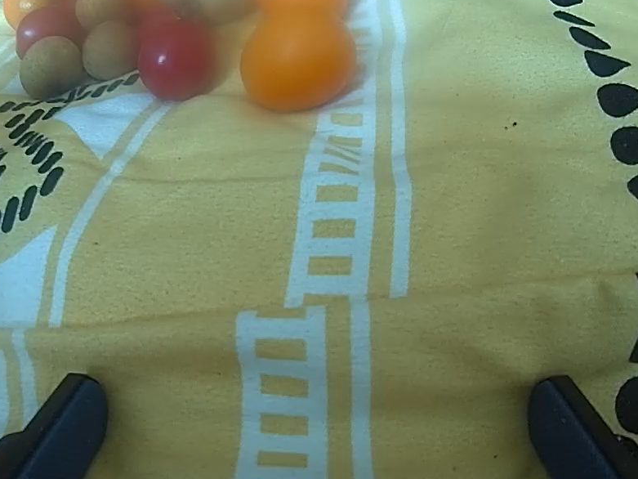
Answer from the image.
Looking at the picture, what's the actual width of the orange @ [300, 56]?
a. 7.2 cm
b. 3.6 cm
b

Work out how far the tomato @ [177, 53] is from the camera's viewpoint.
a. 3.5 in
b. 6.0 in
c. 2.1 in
b

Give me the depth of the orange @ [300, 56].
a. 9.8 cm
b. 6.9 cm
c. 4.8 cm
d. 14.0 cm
d

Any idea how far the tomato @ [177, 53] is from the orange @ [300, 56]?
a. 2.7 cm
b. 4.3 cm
b

